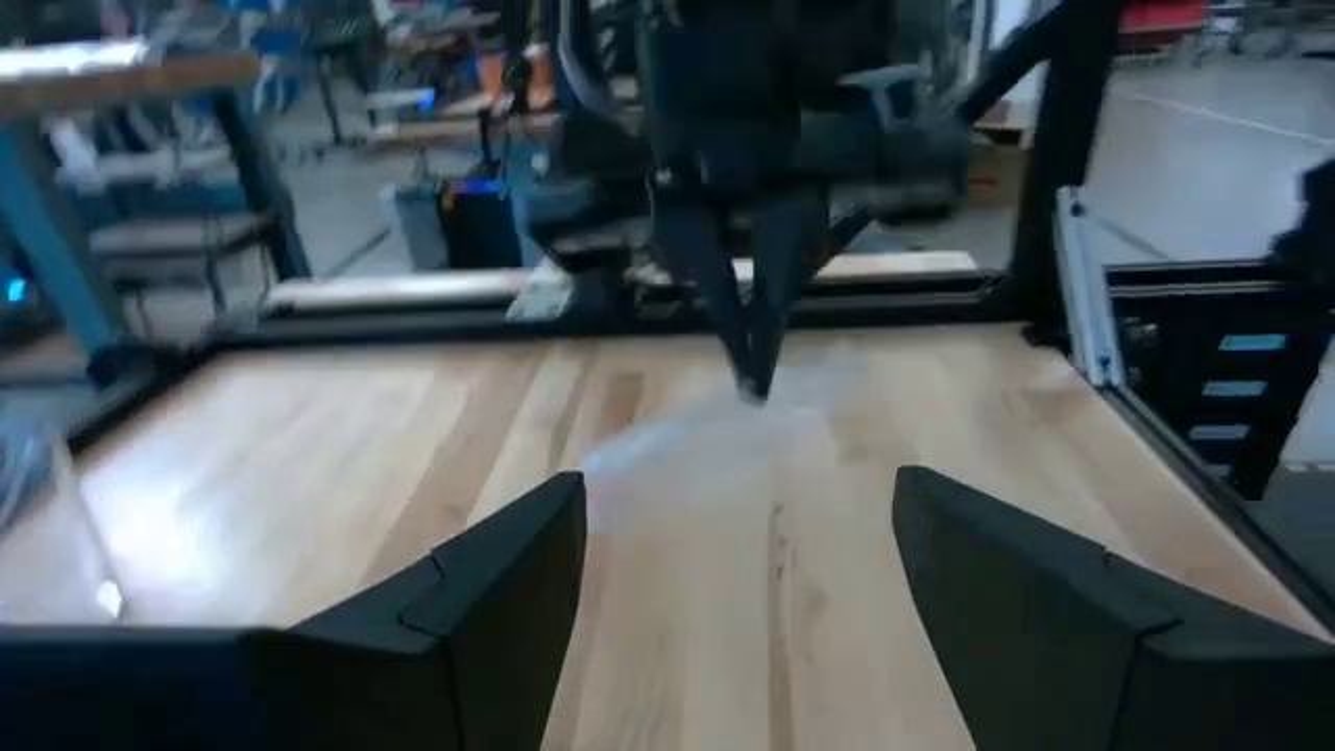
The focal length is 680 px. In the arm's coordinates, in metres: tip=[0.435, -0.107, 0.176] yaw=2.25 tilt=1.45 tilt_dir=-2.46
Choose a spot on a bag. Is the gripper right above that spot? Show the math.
Bag: at (678, 443)
Going straight down, the gripper lands: below the picture
Error right in the picture ≈ -0.015 m
Error up in the picture ≈ 0.300 m
Picture right, in the arm's axes = (cos(yaw), sin(yaw)) = (cos(2.25), sin(2.25)) = (-0.628, 0.778)
Picture up, in the arm's axes = (-sin(yaw), cos(yaw)) = (-0.778, -0.628)
Move = error right × picture right + error up × picture up = -0.015 × (-0.628, 0.778) + 0.300 × (-0.778, -0.628) = (-0.224, -0.200) m
Target = tip + move = (0.435, -0.107) + (-0.224, -0.200) = (0.211, -0.307) m
Distance to move = √((-0.224)² + (-0.200)²) = 0.300 m
Lined up (within 0.02 m)? 0.300 ≥ 0.02, so no
